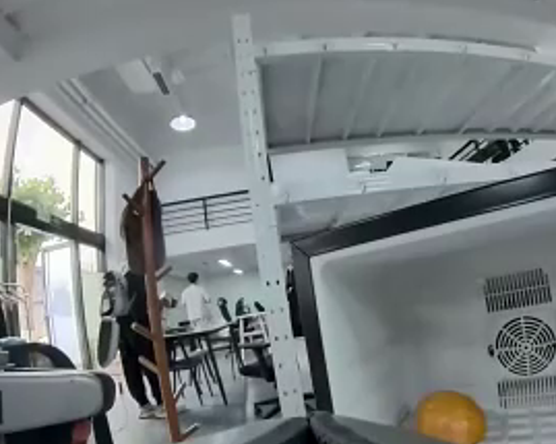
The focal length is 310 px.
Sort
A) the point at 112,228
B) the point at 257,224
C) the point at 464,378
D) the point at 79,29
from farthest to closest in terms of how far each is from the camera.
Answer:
the point at 112,228 → the point at 79,29 → the point at 257,224 → the point at 464,378

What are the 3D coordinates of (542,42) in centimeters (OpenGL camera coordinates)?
(172.7, 128.3, -156.1)

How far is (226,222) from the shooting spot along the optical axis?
6457mm

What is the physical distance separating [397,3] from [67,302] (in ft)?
18.205

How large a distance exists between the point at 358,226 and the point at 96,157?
6775 mm

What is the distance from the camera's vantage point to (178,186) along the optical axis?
6.627 metres

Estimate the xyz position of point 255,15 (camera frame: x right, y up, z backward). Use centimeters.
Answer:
(-13.5, 109.1, -152.7)

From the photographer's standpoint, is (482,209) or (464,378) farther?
(464,378)

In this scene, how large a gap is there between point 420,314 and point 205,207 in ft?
20.874

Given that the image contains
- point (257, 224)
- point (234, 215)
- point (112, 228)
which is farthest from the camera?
point (234, 215)

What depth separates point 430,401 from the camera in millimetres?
285

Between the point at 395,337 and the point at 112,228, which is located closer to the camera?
the point at 395,337

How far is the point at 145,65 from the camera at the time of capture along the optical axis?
4296 millimetres

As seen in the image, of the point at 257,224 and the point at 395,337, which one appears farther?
the point at 257,224

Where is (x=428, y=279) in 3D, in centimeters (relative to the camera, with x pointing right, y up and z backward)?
(21.8, -8.1, -41.3)

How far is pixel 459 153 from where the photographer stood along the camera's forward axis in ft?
18.865

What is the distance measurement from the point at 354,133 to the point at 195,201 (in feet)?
18.362

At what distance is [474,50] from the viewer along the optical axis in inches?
31.86

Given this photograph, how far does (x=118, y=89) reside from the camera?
15.406 ft

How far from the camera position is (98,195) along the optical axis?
5741 mm

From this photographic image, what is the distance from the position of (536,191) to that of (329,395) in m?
0.255

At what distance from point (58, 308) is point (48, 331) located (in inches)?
16.52

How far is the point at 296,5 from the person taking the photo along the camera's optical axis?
1.512 meters
